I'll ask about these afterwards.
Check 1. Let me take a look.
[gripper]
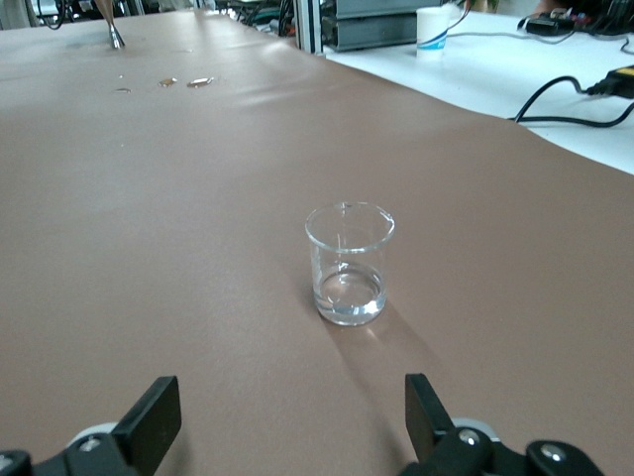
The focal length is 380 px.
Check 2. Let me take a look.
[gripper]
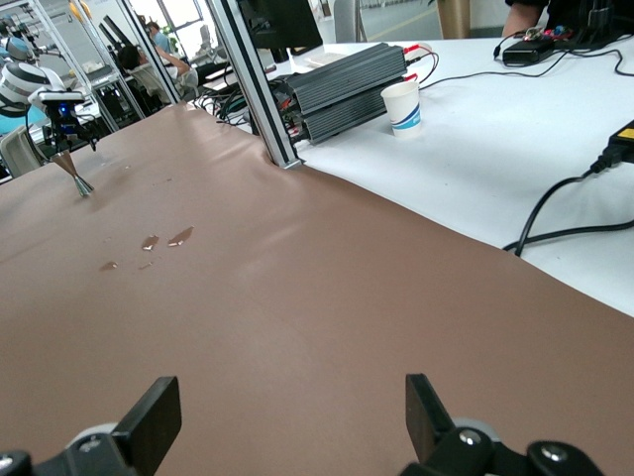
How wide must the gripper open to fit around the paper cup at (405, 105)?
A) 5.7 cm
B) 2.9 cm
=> A)
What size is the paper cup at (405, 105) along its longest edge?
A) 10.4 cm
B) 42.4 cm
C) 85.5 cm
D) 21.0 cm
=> A)
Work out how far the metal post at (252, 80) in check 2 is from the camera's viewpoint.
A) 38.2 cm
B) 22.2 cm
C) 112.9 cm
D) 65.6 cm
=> D)
